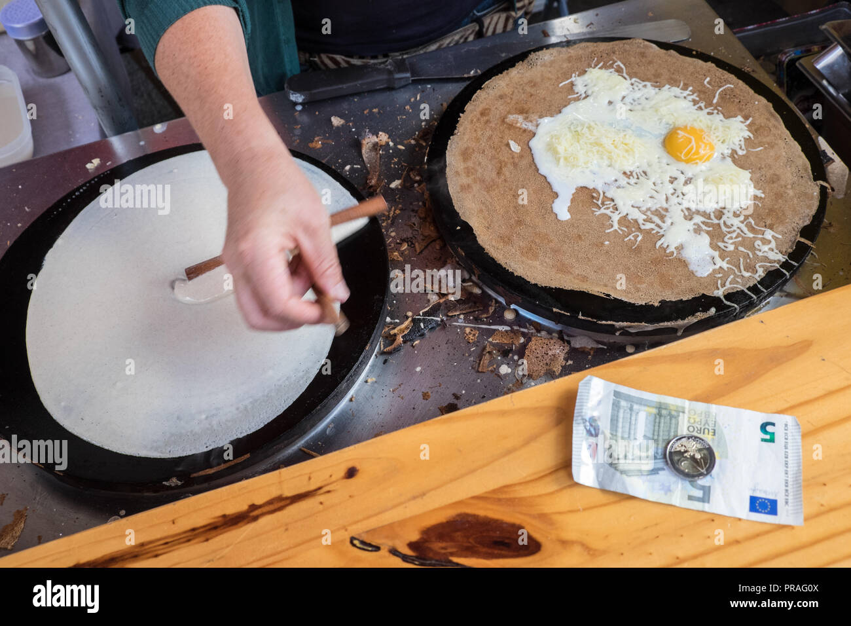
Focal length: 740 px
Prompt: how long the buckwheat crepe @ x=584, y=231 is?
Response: The longest measurement of the buckwheat crepe @ x=584, y=231 is around 33.8 cm.

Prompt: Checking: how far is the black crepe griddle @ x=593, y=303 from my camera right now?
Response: In this image, the depth of the black crepe griddle @ x=593, y=303 is roughly 59.7 cm.

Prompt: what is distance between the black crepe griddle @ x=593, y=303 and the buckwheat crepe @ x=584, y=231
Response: The direct distance between the black crepe griddle @ x=593, y=303 and the buckwheat crepe @ x=584, y=231 works out to 8.1 cm.

